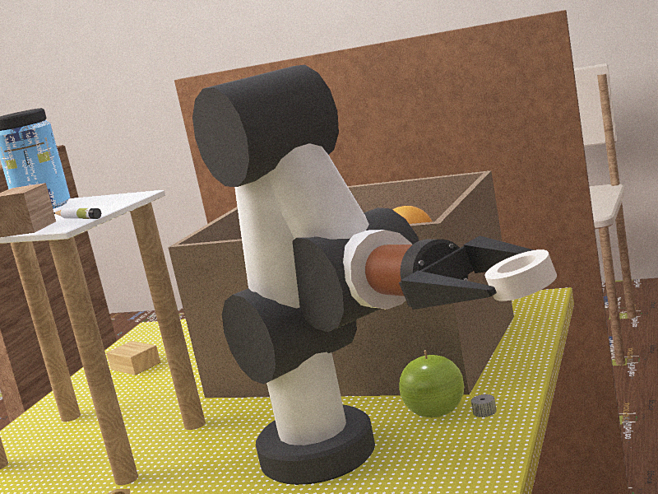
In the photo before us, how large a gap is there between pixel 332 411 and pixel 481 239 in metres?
0.311

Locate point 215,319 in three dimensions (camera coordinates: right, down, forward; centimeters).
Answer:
(-15.1, 9.6, 131.3)

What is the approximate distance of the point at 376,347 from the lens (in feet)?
4.046

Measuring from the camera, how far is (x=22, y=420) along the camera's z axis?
4.643 feet

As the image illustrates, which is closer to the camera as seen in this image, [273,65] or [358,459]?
[358,459]

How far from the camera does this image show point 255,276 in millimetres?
1031

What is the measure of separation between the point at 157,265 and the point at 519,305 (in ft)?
1.860

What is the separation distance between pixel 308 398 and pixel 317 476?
0.275ft

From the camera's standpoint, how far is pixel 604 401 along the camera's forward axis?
1923mm

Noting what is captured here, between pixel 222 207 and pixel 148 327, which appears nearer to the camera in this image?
pixel 148 327

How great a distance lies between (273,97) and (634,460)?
178.8cm

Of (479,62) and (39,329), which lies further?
(479,62)

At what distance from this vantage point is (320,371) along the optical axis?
1.065 m

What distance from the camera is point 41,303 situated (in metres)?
1.335

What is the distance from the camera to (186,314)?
1.329 metres

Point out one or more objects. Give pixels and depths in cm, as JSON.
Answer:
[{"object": "jar", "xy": [32, 154], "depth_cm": 119.7}, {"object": "marker", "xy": [80, 212], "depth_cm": 110.7}, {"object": "cube", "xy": [25, 210], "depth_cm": 108.5}, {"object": "gear", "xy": [484, 405], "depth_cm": 113.3}]

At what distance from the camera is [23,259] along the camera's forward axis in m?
1.316

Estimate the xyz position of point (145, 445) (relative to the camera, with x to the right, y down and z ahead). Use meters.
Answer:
(-0.232, 0.252, 1.245)
